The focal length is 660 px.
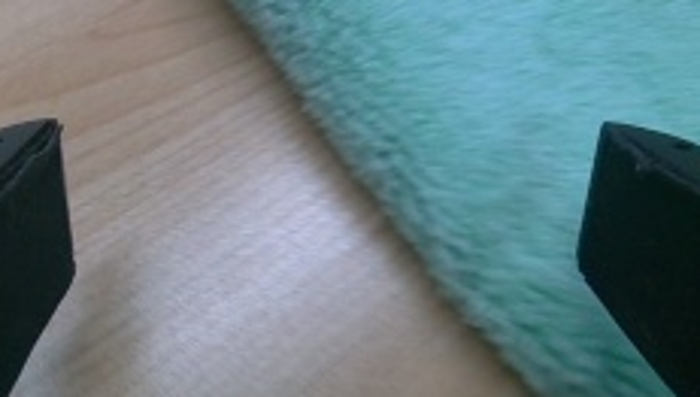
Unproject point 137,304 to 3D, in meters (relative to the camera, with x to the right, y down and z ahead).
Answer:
(-0.038, 0.019, 0.114)

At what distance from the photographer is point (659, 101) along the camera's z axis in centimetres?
13.4

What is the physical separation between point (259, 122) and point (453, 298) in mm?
50

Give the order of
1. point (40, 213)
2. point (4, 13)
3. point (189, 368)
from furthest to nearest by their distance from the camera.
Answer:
point (4, 13) → point (189, 368) → point (40, 213)

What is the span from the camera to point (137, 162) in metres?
0.125

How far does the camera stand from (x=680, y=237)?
0.082m

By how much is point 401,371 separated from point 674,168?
0.055 meters

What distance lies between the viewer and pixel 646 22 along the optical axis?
0.147 meters

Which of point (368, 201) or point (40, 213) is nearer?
point (40, 213)

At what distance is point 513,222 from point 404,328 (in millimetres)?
27

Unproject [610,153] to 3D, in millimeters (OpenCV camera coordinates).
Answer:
(35, -6, 94)

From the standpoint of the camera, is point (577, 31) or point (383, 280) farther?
point (577, 31)

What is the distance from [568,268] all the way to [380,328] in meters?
0.033

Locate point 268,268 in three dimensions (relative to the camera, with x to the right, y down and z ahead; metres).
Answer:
(-0.015, 0.013, 0.120)

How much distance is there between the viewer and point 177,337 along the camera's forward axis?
112 mm

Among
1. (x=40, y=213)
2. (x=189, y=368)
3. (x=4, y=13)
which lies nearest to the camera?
(x=40, y=213)

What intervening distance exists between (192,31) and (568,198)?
8.3 centimetres

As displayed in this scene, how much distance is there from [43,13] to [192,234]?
6.2 cm

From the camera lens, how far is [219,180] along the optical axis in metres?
0.125

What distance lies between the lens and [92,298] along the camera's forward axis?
0.113 meters

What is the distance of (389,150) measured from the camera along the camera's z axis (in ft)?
0.409

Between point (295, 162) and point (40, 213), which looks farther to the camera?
point (295, 162)

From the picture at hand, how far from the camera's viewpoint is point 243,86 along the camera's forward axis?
0.441 ft
